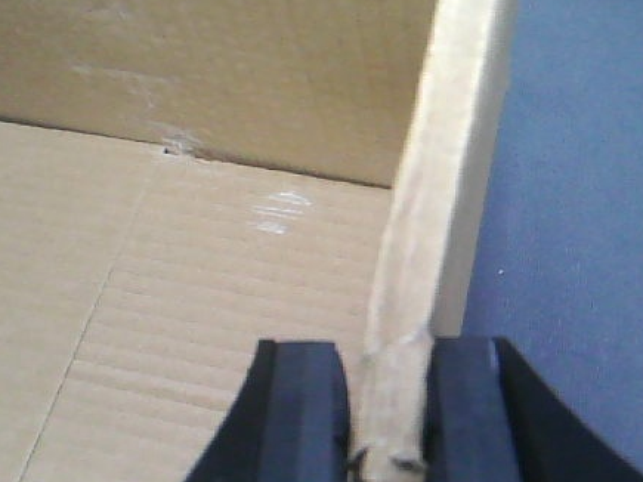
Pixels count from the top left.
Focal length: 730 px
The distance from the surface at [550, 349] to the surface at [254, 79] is 13 in.
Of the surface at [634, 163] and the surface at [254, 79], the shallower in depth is the surface at [254, 79].
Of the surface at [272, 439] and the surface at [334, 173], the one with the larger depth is the surface at [334, 173].
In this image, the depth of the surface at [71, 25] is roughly 12 in.
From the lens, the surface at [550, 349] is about 20 in away.
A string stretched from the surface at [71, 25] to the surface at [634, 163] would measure 19 in.
